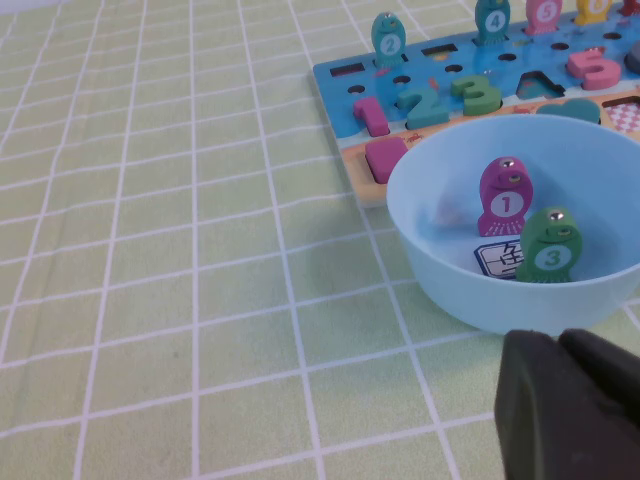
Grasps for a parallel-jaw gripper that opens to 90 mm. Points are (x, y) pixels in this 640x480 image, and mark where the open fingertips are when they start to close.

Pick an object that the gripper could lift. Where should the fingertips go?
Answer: [[417, 82], [439, 149]]

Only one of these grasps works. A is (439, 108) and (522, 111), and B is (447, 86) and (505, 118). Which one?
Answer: B

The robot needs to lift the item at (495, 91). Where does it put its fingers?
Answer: [[464, 72], [496, 133]]

